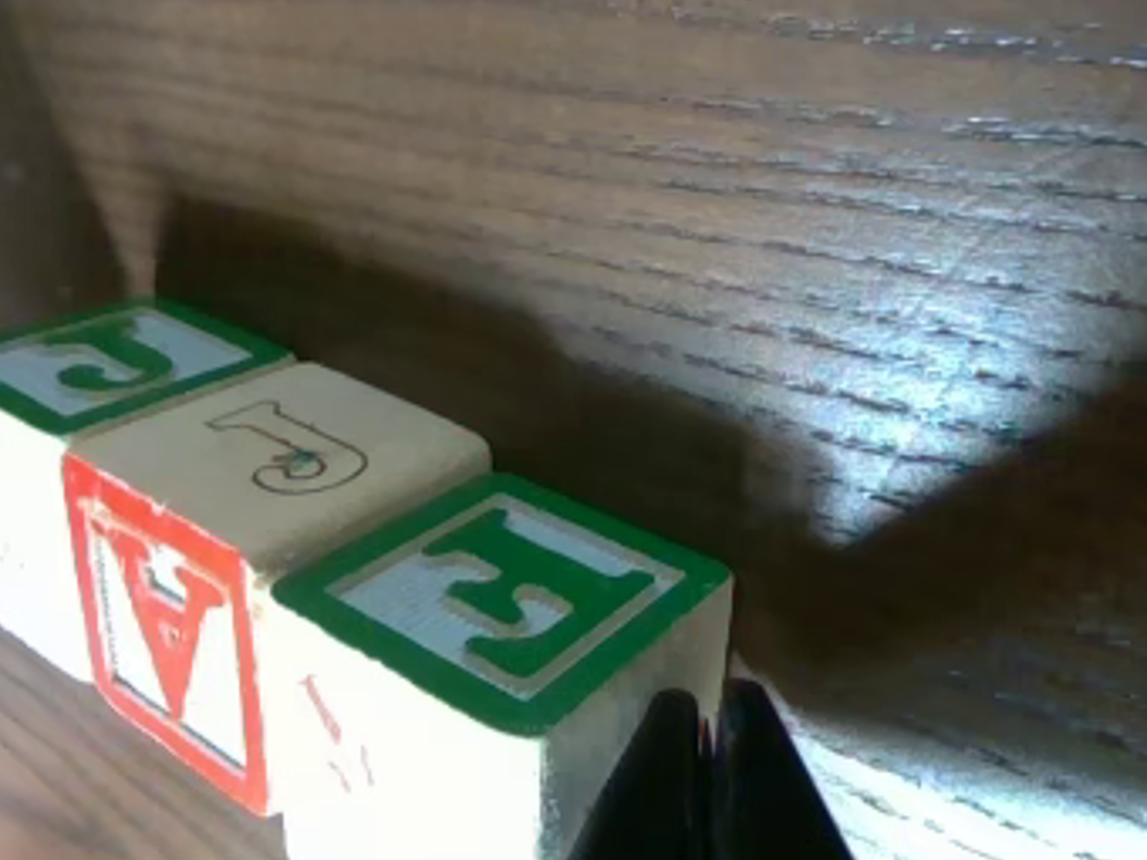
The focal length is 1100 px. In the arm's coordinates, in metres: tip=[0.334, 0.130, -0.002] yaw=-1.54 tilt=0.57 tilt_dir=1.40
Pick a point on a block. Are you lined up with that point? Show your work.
Block: pixel (484, 635)
Where the gripper would land: (752, 709)
Error right in the image ≈ -0.013 m
Error up in the image ≈ 0.015 m
Image right, in the arm's axes = (cos(yaw), sin(yaw)) = (cos(-1.54), sin(-1.54)) = (0.031, -1.000)
Image up, in the arm's axes = (-sin(yaw), cos(yaw)) = (1.000, 0.031)
Move = error right * image right + error up * image up = -0.013 * (0.031, -1.000) + 0.015 * (1.000, 0.031) = (0.015, 0.013) m
Target = tip + move = (0.334, 0.130) + (0.015, 0.013) = (0.349, 0.143) m
Length of the move = sqrt(0.015^2 + 0.013^2) = 0.01985 m
Lined up (within 0.02 m)? 0.01985 < 0.02, so yes
